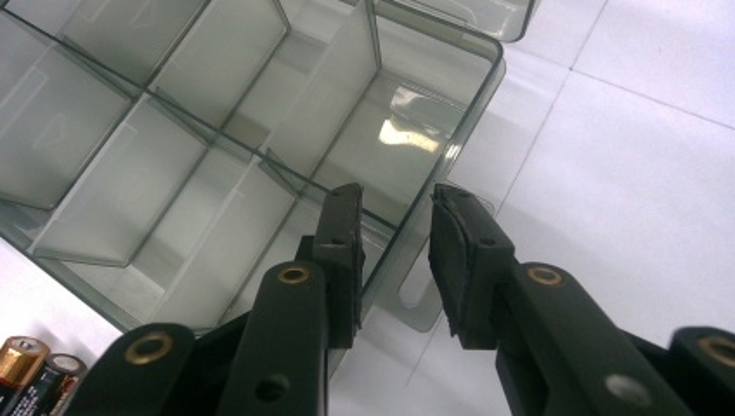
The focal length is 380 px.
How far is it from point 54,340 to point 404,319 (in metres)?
0.142

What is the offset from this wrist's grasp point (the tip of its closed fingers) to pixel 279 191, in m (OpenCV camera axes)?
(-0.040, -0.012, 0.023)

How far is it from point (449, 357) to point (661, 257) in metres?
0.082

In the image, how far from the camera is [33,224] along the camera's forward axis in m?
0.150

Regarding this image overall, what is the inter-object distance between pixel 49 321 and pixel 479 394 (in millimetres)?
172

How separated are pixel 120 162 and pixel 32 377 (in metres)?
0.087

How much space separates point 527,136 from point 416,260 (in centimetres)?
6.5

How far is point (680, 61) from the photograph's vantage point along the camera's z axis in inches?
5.75

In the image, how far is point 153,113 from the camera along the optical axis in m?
0.131

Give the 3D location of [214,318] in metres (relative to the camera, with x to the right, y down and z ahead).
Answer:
(-0.053, 0.039, 0.131)

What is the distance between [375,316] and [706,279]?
114 mm

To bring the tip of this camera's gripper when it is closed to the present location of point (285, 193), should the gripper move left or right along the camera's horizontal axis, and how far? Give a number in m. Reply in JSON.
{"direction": "left", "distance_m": 0.039}

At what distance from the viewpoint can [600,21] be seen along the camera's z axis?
155mm

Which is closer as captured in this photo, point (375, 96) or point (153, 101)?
point (153, 101)

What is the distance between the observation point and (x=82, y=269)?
0.434 feet

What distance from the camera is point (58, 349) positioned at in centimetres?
15.1

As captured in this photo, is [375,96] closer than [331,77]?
No

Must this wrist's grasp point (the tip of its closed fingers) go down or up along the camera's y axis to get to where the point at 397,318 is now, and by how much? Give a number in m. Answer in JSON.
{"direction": "down", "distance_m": 0.033}

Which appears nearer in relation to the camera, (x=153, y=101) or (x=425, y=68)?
(x=153, y=101)

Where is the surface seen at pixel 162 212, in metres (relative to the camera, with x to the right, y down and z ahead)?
(-0.085, 0.002, 0.157)

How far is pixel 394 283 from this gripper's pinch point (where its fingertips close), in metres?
0.035

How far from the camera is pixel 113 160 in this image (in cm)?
12.7

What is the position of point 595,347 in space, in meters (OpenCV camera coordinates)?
(0.032, 0.019, 0.052)

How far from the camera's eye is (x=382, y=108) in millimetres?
157

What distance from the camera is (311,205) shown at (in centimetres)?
15.0
